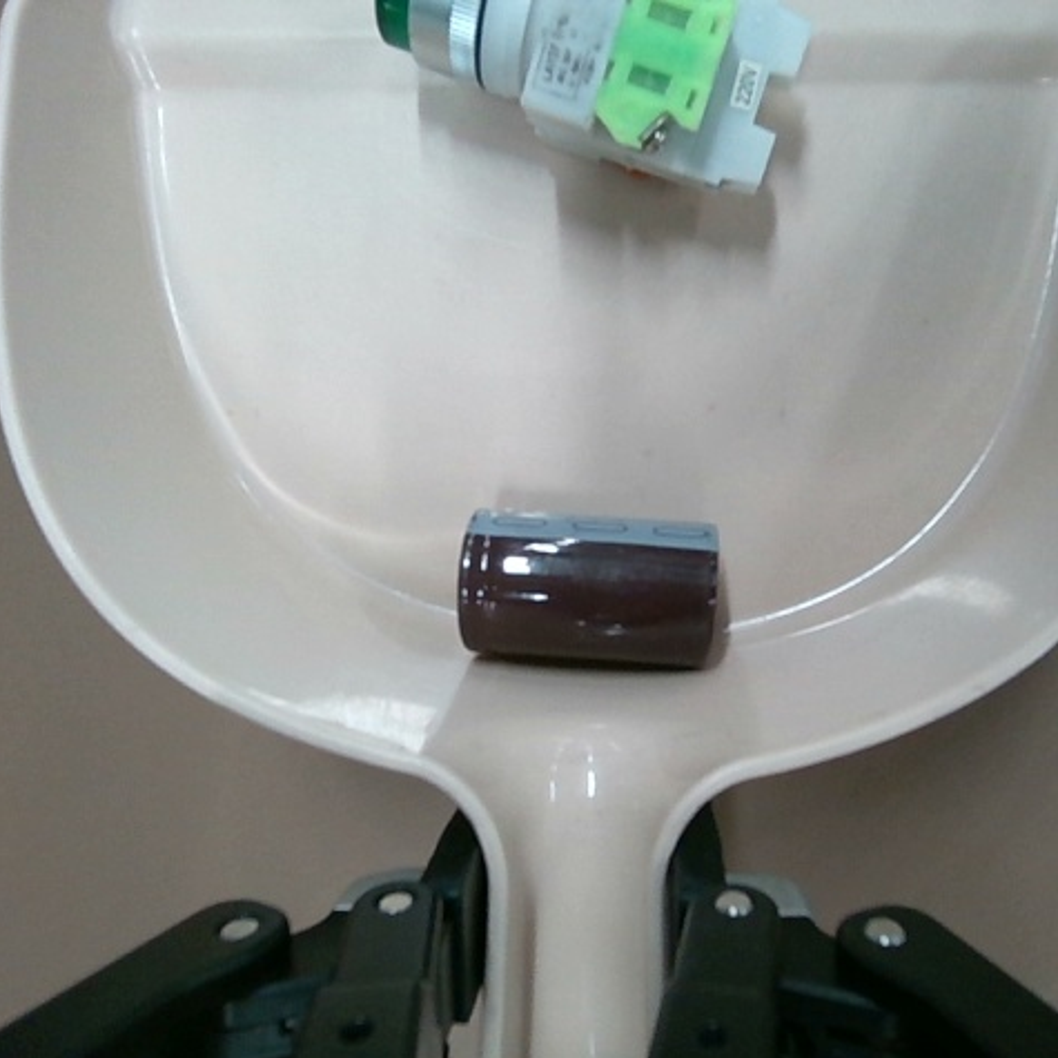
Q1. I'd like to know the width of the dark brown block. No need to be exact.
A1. about 3 centimetres

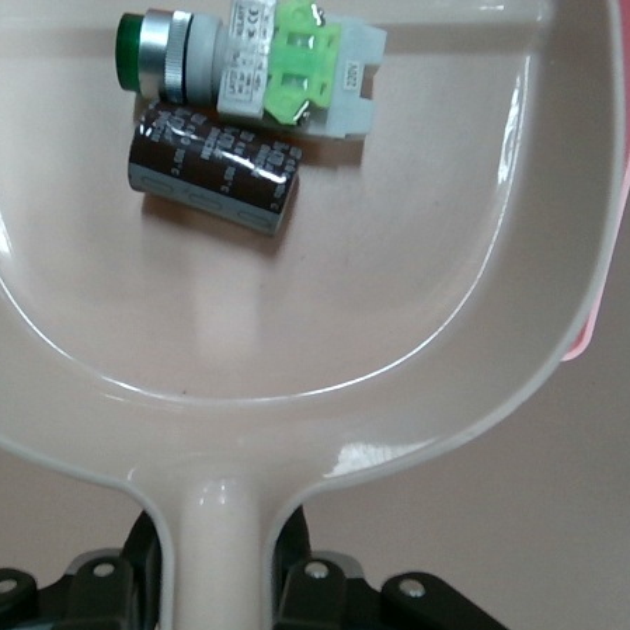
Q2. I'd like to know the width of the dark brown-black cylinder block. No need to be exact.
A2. about 3 centimetres

